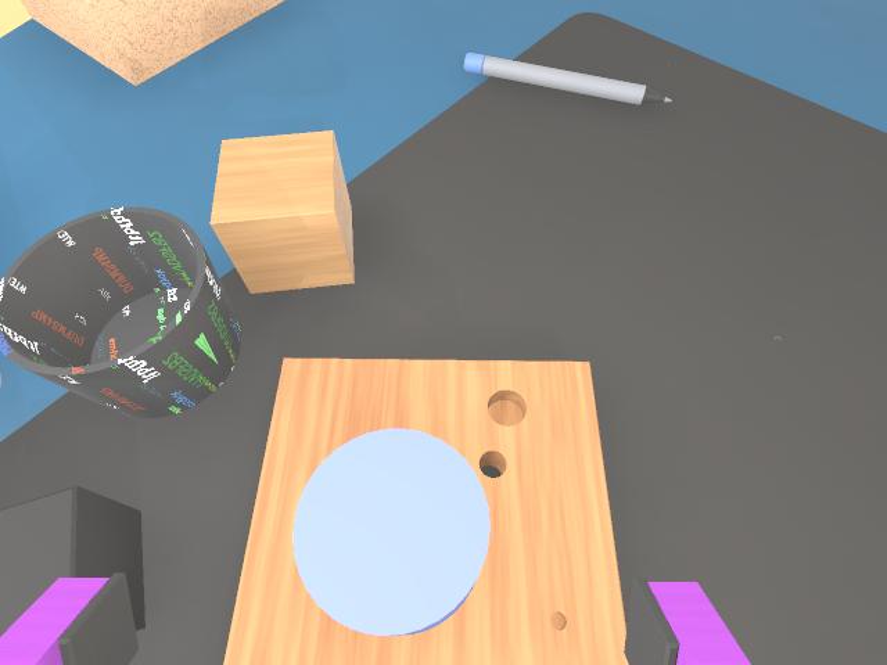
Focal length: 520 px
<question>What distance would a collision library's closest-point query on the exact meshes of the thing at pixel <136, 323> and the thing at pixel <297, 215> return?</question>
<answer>0.6 centimetres</answer>
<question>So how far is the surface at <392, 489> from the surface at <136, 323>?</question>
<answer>14.8 centimetres</answer>
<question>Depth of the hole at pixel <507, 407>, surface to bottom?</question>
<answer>0.9 centimetres</answer>
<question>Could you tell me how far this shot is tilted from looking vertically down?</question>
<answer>30 deg</answer>
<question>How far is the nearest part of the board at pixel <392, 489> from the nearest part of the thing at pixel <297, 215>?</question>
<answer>4.4 centimetres</answer>
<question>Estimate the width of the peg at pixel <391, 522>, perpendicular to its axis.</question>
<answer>4.9 centimetres</answer>
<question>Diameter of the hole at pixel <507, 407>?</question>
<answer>1.4 centimetres</answer>
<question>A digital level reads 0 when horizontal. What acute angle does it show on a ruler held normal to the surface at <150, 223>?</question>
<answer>4 deg</answer>
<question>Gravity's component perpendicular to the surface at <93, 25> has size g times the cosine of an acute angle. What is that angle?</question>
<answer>89 deg</answer>
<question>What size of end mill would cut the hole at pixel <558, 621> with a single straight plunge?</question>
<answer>0.5 centimetres</answer>
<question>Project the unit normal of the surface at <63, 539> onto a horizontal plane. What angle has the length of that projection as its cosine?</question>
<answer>89 deg</answer>
